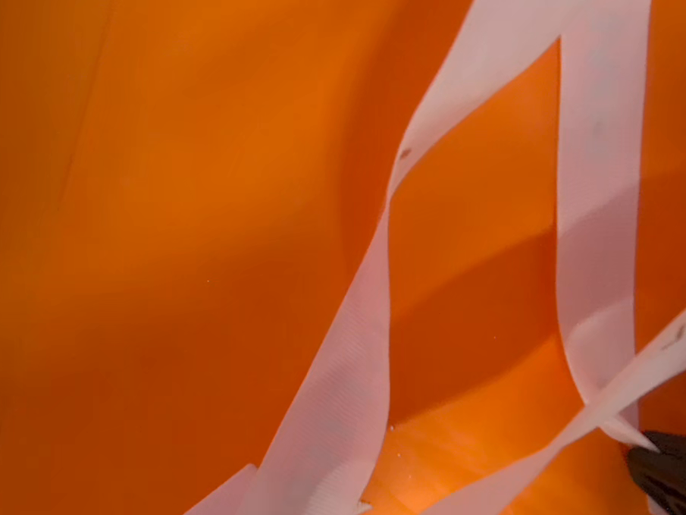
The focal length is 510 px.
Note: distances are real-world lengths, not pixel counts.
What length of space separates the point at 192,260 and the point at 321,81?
0.046 meters

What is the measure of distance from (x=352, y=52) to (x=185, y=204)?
0.156 ft

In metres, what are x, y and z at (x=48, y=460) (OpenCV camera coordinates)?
(-0.068, 0.044, 0.115)

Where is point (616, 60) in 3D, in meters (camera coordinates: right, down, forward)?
(0.065, -0.043, 0.125)

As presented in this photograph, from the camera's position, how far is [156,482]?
117 millimetres

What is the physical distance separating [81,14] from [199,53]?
0.022m

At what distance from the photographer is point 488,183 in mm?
125

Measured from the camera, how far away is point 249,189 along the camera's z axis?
0.380 ft

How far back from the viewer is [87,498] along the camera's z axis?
4.54 inches

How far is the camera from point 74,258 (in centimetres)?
11.3

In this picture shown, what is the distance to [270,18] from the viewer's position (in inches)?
4.45

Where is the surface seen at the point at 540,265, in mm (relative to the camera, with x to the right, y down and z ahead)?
(50, 3, 128)

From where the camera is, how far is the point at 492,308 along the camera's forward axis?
12.7cm

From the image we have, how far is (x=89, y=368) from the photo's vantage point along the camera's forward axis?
115 mm

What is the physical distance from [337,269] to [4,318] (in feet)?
0.238

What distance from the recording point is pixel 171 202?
11.4 centimetres

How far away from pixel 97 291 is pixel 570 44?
0.120m
